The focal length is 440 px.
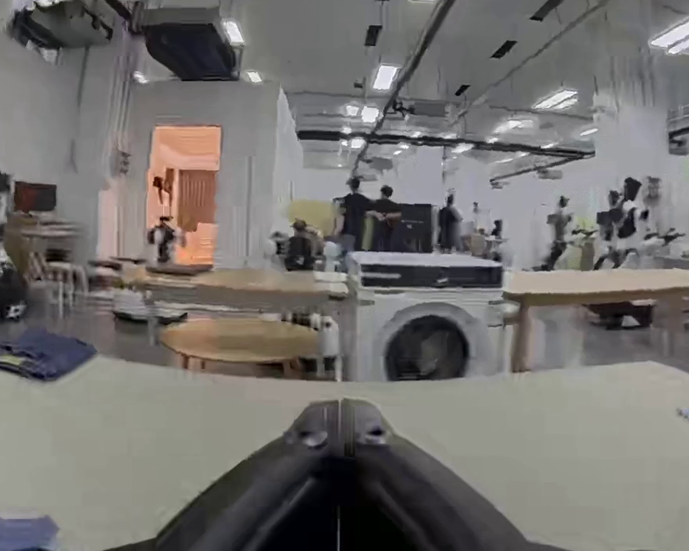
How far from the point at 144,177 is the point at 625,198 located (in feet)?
20.737

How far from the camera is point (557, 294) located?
1.698 meters

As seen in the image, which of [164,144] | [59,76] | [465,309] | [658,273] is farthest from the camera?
[164,144]

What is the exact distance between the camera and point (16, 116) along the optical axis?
13.832 feet

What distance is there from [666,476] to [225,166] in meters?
6.369

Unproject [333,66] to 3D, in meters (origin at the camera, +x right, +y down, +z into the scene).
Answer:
(-0.228, -4.456, 8.775)

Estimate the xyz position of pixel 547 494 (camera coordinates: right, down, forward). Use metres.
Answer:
(0.313, 0.352, 0.608)

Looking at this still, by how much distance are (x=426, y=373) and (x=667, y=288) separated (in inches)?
47.99

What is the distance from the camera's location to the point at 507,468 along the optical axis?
0.704m

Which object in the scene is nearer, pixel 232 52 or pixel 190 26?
pixel 190 26

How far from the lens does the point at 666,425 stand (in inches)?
30.63

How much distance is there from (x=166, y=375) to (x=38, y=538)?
2.226 feet

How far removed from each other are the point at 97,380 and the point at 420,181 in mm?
8234

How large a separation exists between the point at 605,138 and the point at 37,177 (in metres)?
8.327

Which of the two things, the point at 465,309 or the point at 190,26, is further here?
the point at 190,26

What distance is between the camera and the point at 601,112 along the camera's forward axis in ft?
20.113

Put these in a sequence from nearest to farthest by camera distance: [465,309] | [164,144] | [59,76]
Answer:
[465,309] → [59,76] → [164,144]

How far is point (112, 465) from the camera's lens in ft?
2.027

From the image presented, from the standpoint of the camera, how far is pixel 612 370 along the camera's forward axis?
118.4 cm

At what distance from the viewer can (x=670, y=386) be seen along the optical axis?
3.264 ft

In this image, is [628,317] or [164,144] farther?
[164,144]

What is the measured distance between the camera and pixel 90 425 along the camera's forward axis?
72.7 cm

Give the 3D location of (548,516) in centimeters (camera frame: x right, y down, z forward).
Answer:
(29.1, 35.7, 55.0)
